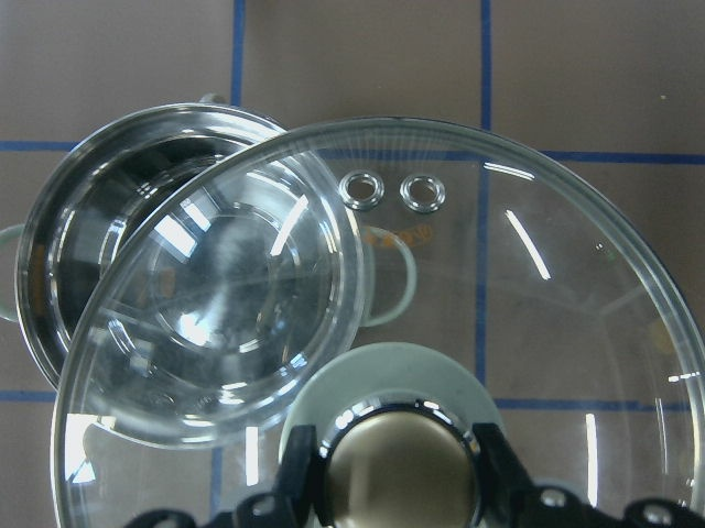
Operator: camera to the surface at (38, 146) longer than camera to the surface at (444, 457)? Reply YES or NO.
Robot: YES
Operator: What distance separates the surface at (110, 410) from the camera?
Robot: 8.5 inches
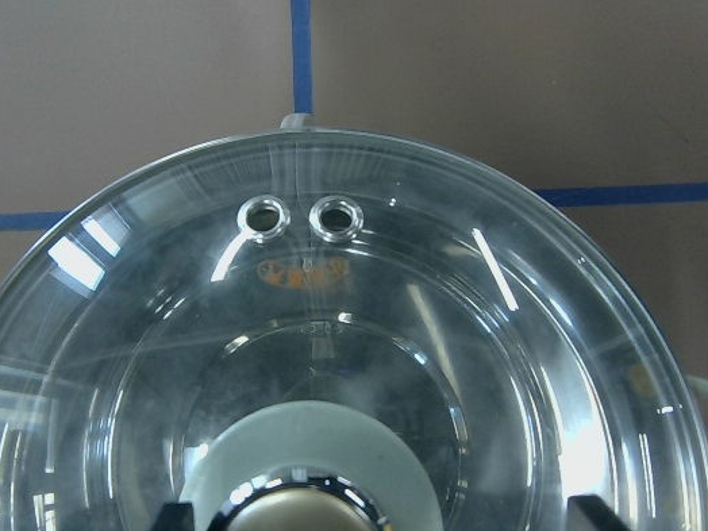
Operator: camera to the surface at (201, 503) longer than camera to the surface at (137, 18)? Reply YES or NO.
Robot: NO
Operator: What distance separates the surface at (349, 91) from the camera?
Robot: 13.5 inches
